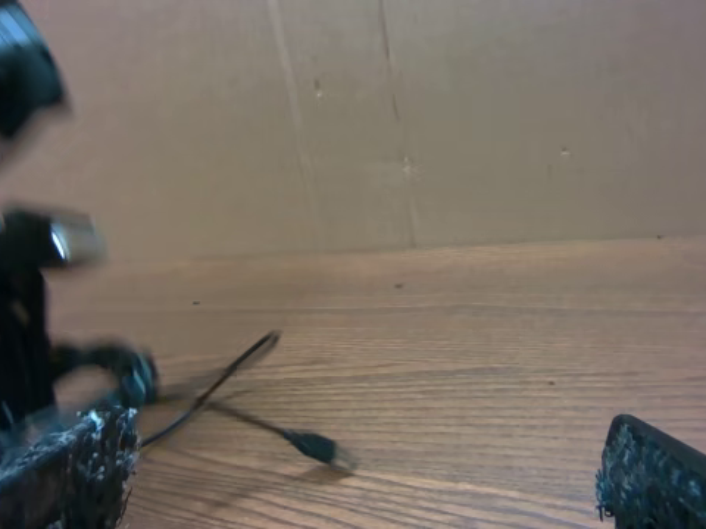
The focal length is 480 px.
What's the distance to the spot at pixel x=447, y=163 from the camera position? Approximately 59.7 centimeters.
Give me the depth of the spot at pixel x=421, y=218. Approximately 64.0 centimeters.
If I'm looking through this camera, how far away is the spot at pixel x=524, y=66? Looks like 52.2 centimeters.
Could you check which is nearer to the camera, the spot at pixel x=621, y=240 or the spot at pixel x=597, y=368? The spot at pixel x=597, y=368 is in front.
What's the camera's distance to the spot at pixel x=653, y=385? Somewhere near 34.0 centimeters.
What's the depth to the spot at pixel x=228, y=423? Roughly 40.3 centimeters.
